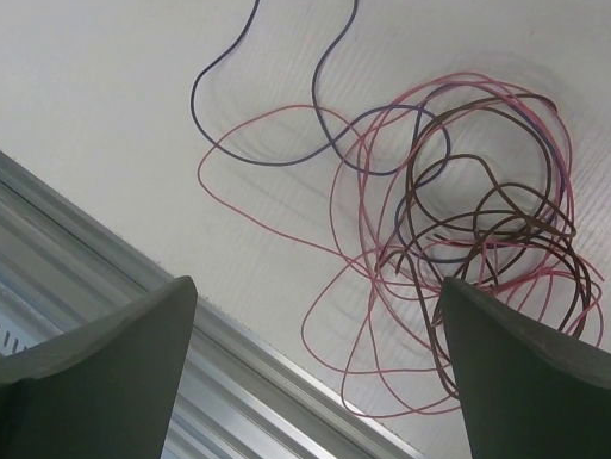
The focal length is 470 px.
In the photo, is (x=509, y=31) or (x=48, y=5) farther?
(x=48, y=5)

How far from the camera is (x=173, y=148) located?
1.034 ft

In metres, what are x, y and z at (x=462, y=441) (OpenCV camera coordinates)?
(0.094, 0.127, 0.271)

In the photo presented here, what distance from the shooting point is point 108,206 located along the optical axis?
1.130 ft

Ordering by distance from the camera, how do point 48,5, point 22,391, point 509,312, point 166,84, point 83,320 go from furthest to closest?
point 83,320
point 48,5
point 166,84
point 509,312
point 22,391

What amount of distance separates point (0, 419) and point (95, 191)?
1.023ft

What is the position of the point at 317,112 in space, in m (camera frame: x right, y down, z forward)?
(0.007, -0.068, 0.273)

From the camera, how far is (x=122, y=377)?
0.320ft

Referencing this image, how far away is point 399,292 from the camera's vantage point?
0.271 metres

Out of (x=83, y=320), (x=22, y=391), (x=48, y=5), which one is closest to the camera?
(x=22, y=391)

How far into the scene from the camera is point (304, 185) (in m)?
0.284

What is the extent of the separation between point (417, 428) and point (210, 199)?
196mm

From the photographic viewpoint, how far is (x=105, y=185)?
0.342 m

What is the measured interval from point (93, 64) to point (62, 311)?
0.635 feet

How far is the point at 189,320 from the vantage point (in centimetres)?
14.8

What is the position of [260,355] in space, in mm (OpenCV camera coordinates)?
(-31, 87, 318)

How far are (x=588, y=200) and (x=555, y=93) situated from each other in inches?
2.20

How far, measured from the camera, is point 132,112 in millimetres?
323

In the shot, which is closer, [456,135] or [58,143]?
[456,135]

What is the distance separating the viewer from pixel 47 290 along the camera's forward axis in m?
0.381

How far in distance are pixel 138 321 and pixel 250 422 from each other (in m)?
0.248

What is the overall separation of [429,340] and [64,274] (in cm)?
28.5

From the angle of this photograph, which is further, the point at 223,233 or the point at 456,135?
the point at 223,233
